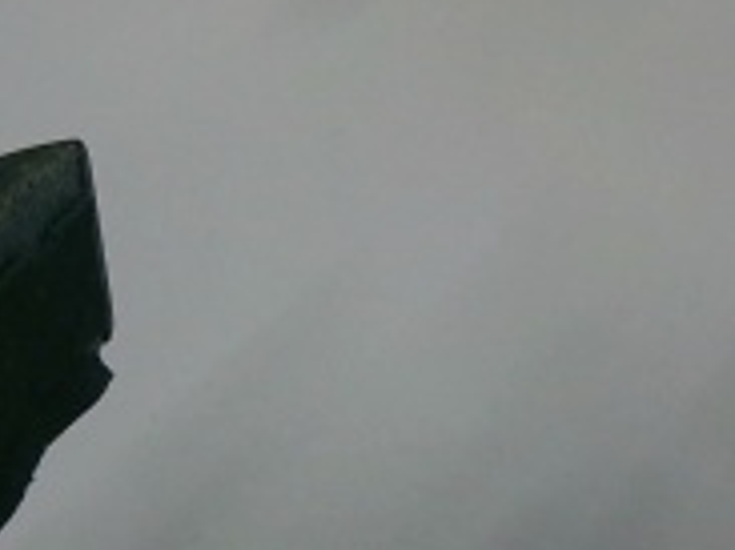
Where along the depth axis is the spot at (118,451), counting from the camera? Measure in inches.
6.3

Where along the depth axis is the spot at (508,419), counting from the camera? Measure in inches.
5.8

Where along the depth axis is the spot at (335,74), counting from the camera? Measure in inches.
8.8

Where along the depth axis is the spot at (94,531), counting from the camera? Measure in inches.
5.9

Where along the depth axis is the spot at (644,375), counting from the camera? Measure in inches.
5.8

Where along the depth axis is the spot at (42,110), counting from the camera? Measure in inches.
9.4

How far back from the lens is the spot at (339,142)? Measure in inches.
8.0

